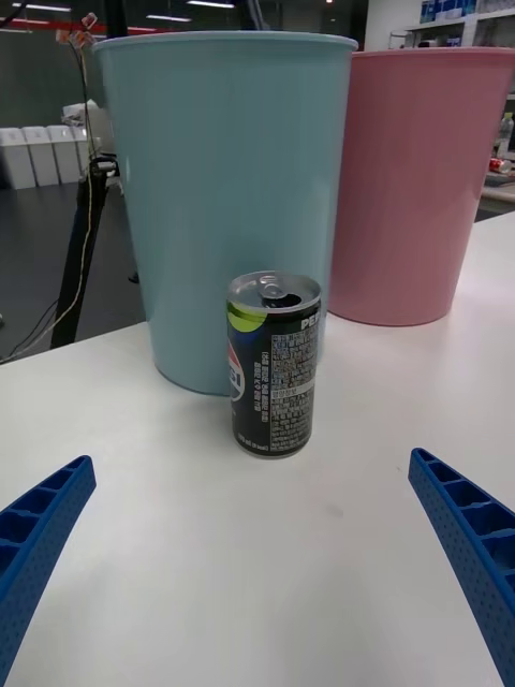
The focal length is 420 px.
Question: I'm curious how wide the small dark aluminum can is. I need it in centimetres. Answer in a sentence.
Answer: It's about 4.9 cm across.

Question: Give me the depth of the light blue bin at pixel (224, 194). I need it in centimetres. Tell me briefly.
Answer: Roughly 23.8 cm.

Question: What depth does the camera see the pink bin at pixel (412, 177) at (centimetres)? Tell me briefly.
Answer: About 33.3 cm.

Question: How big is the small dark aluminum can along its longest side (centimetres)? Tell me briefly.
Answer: 11.2 cm, roughly.

